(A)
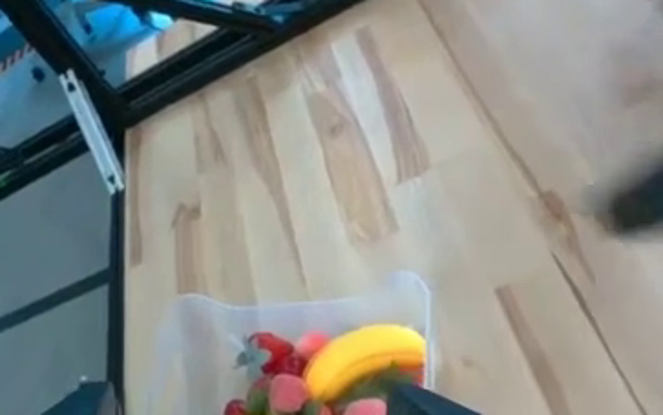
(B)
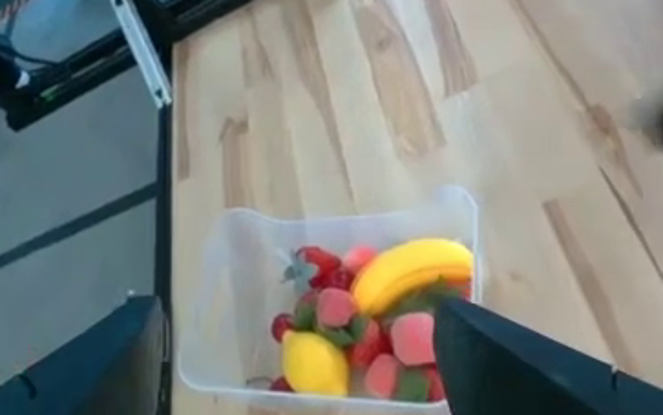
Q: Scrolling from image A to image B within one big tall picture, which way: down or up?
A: Down.
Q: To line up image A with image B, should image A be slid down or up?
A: Up.
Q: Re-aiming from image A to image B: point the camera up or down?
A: Down.
